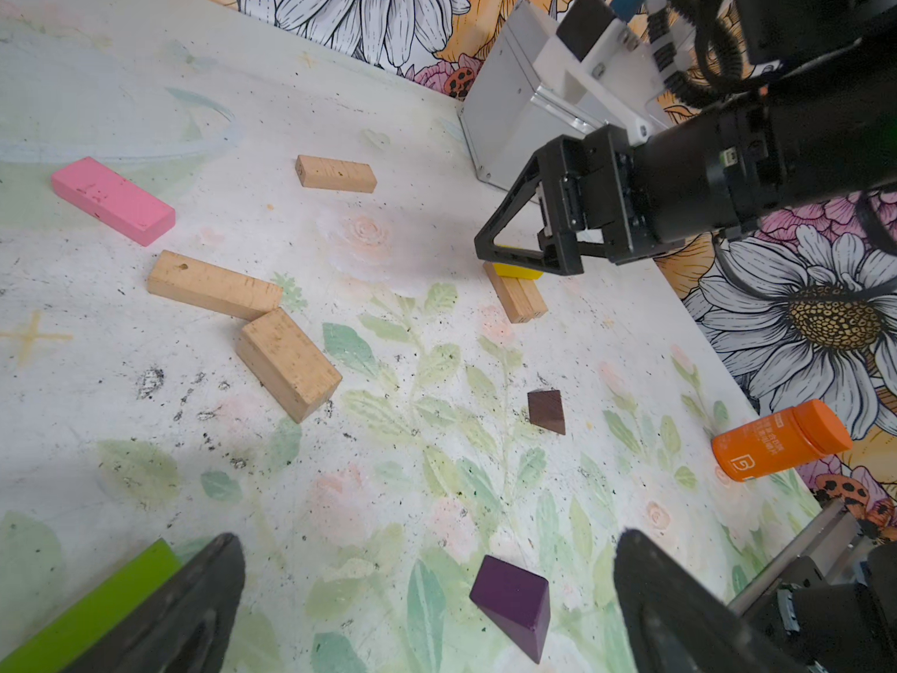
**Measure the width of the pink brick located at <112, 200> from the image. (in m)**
~0.031 metres.

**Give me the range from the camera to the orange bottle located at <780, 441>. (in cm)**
~41.1 centimetres.

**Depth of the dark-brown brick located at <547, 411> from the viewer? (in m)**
~0.346 metres.

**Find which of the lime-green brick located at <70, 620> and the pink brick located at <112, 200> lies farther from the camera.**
The pink brick.

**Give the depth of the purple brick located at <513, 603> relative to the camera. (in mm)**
~234 millimetres.

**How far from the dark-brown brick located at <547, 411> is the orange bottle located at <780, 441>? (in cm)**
~27.5 centimetres.

